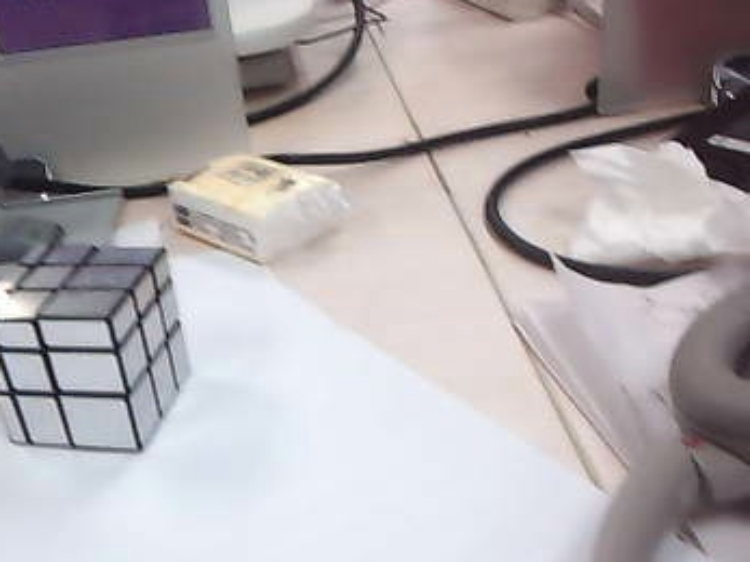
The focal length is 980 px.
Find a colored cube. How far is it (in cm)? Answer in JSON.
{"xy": [81, 342], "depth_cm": 34.7}
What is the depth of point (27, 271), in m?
0.38
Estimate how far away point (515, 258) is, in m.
0.46
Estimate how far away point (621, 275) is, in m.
0.42
